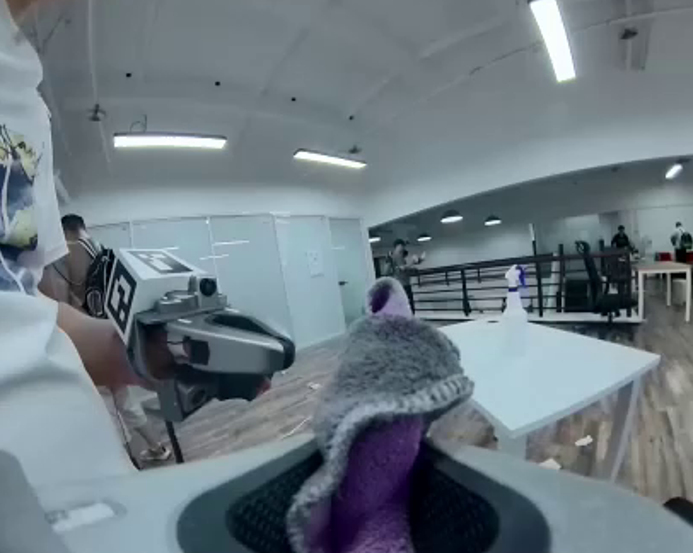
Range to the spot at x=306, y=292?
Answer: 4196 millimeters.
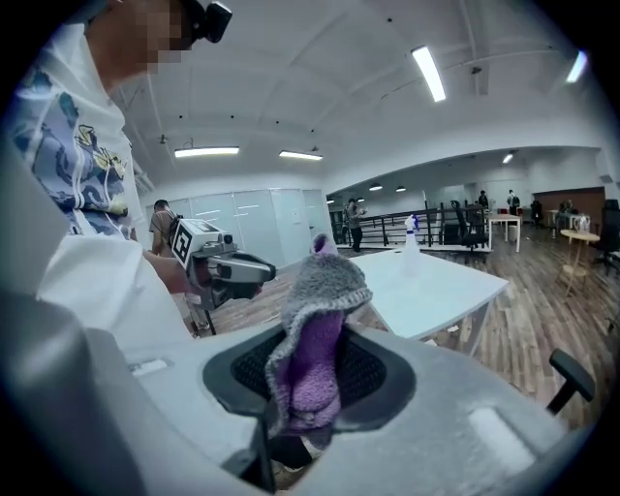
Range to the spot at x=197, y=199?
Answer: 2685 millimeters.
